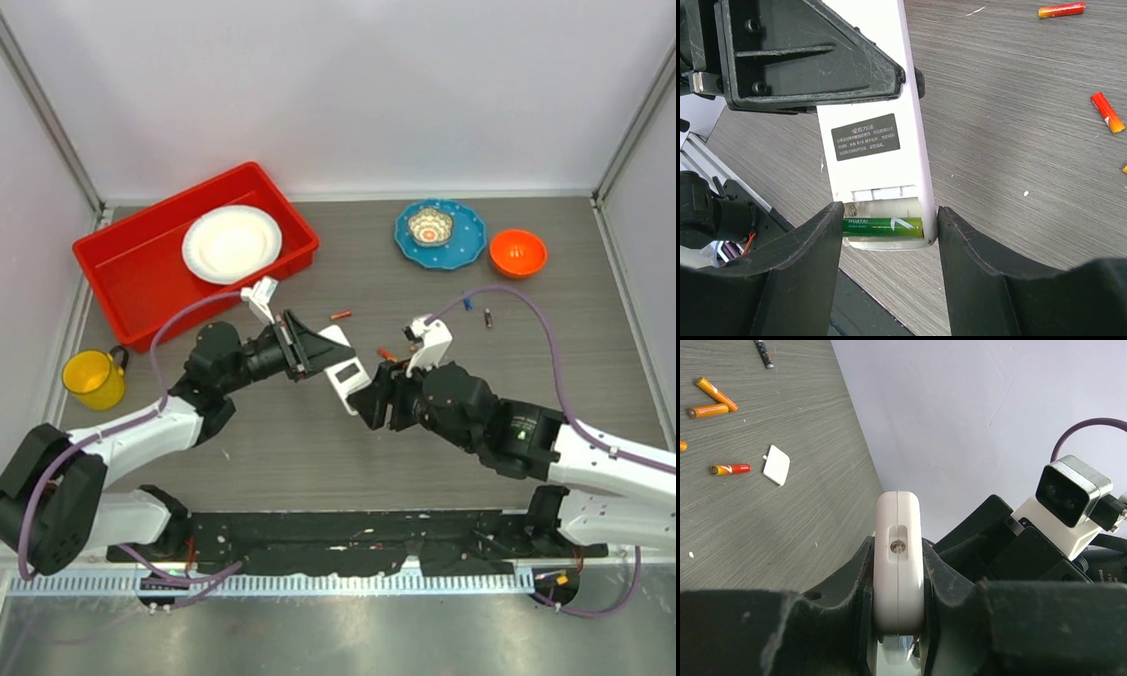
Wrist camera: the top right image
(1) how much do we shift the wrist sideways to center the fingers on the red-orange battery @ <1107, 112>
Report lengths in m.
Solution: right by 0.198 m
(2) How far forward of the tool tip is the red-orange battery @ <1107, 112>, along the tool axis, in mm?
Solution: about 134 mm
